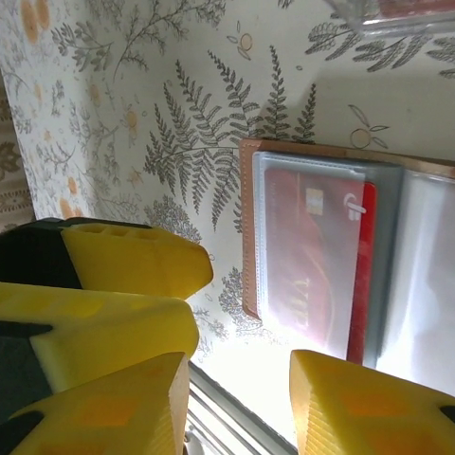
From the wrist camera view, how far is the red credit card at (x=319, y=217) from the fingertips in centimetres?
Roughly 8 cm
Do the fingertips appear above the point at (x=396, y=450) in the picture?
Yes
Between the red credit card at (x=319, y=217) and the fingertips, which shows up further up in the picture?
The red credit card at (x=319, y=217)
